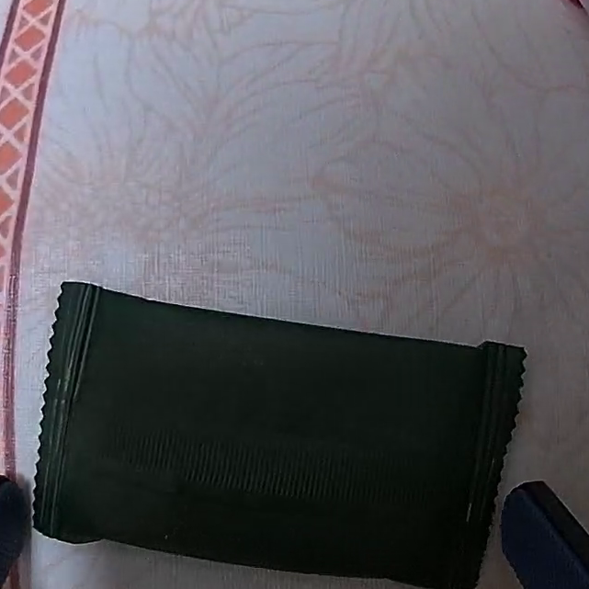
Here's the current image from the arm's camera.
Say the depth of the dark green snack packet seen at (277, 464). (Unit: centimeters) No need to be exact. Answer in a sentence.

Measured from the camera, the dark green snack packet seen at (277, 464) is 11 cm away.

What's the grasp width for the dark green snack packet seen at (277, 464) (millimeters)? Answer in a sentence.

The estimated width of the dark green snack packet seen at (277, 464) is 51 mm.

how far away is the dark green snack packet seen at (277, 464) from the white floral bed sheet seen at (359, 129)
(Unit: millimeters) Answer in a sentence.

The estimated distance from the dark green snack packet seen at (277, 464) to the white floral bed sheet seen at (359, 129) is 79 mm.

